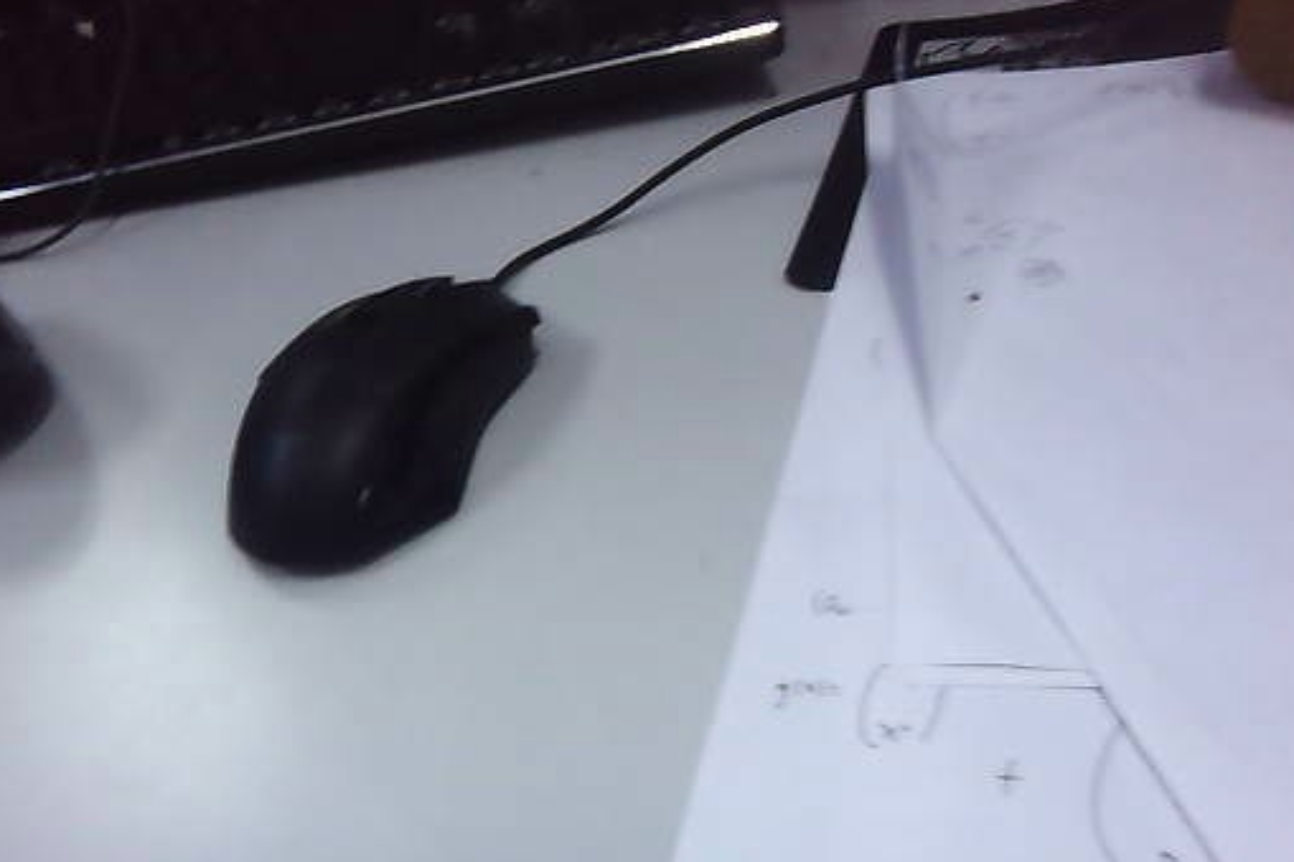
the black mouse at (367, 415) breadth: 62 mm
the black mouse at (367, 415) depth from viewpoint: 297 mm
